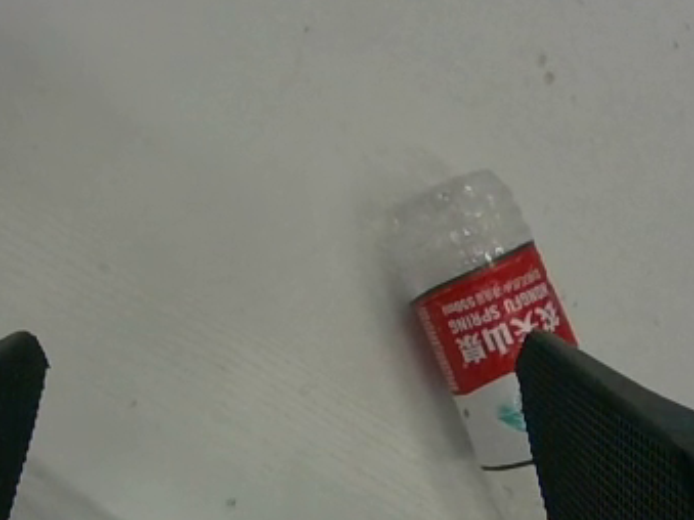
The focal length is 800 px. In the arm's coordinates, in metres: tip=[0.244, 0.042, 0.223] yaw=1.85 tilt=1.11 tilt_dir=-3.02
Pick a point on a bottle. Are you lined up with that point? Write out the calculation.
Bottle: at (467, 261)
Going straight down, the gripper lands at: (143, 428)
Error right in the image ≈ 0.128 m
Error up in the image ≈ 0.070 m
Image right, in the arm's axes = (cos(yaw), sin(yaw)) = (cos(1.85), sin(1.85)) = (-0.276, 0.961)
Image up, in the arm's axes = (-sin(yaw), cos(yaw)) = (-0.961, -0.276)
Move = error right × image right + error up × image up = 0.128 × (-0.276, 0.961) + 0.070 × (-0.961, -0.276) = (-0.103, 0.104) m
Target = tip + move = (0.244, 0.042) + (-0.103, 0.104) = (0.141, 0.146) m
Length of the move = √((-0.103)² + 0.104²) = 0.146 m
Lined up (within 0.02 m)? 0.146 ≥ 0.02, so no
